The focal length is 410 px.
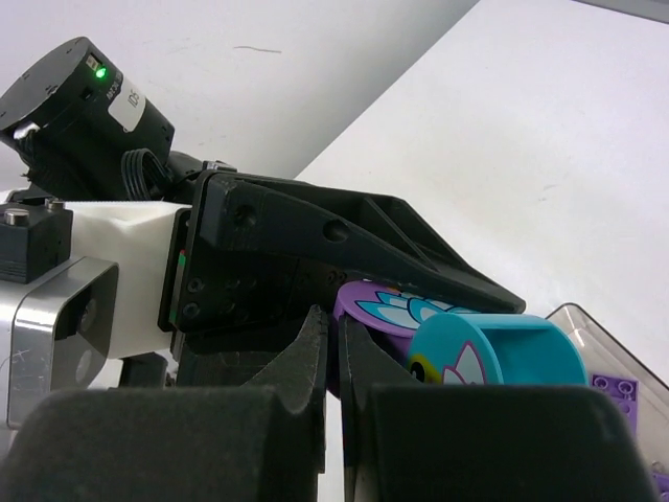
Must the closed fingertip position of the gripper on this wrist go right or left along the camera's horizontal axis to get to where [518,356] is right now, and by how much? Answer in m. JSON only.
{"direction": "right", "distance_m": 0.050}

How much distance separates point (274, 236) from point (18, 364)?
0.256 ft

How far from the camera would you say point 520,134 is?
0.49 metres

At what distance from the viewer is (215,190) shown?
0.424 ft

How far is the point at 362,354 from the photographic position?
0.10m

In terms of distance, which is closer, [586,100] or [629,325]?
[629,325]

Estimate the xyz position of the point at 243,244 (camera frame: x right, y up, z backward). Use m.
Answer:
(-0.032, 0.003, -0.136)

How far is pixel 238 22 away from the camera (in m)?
0.60

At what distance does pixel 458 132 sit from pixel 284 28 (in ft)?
1.03

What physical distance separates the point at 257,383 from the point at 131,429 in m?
0.05

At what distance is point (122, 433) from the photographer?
0.03 m

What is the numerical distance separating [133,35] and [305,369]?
25.12 inches

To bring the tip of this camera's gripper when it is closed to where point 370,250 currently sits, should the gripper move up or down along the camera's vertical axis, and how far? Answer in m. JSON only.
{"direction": "up", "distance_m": 0.024}

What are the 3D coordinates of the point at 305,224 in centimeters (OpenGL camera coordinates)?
(-1.2, 1.0, -14.2)

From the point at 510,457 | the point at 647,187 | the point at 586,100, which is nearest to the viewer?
the point at 510,457

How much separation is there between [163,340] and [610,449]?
0.504ft

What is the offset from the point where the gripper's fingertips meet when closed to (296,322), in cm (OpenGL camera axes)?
(-1.7, -0.7, -3.2)

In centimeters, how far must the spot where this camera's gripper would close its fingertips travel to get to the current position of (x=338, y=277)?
4.3

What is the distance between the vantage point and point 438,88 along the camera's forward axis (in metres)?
0.61

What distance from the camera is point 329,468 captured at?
0.44 meters

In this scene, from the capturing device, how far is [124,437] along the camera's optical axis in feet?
0.10

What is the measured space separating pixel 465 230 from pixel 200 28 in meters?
0.47

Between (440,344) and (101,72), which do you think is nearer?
(440,344)

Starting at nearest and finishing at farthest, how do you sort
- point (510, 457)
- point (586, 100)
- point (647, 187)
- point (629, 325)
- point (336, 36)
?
1. point (510, 457)
2. point (629, 325)
3. point (647, 187)
4. point (586, 100)
5. point (336, 36)

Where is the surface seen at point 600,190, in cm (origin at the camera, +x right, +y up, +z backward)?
(26.1, 6.3, -40.7)

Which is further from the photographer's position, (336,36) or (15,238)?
(336,36)

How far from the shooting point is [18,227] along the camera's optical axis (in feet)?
0.32
